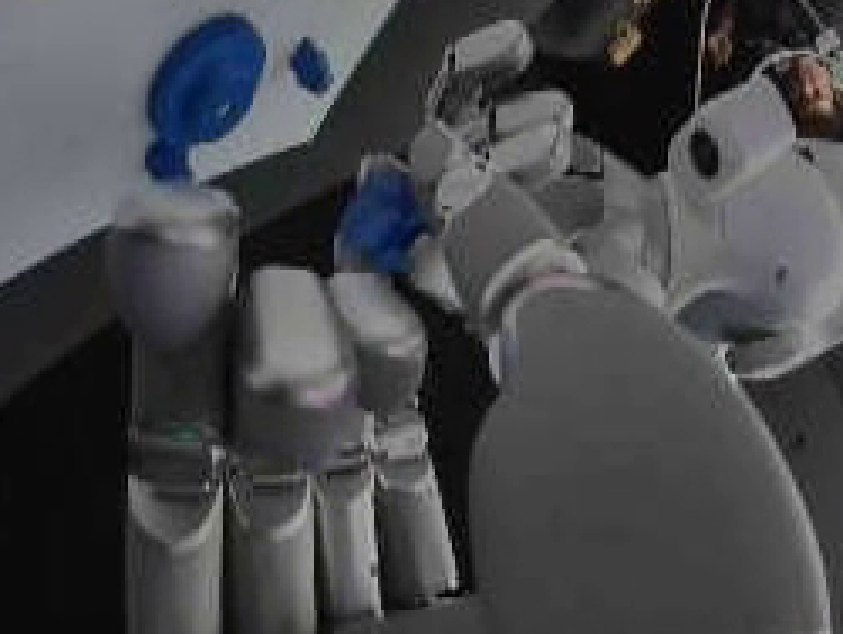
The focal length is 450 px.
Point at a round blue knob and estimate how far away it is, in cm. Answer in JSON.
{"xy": [207, 85], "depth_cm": 17.1}
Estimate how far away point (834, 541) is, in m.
1.565
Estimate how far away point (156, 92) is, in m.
0.159
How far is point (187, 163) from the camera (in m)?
0.200
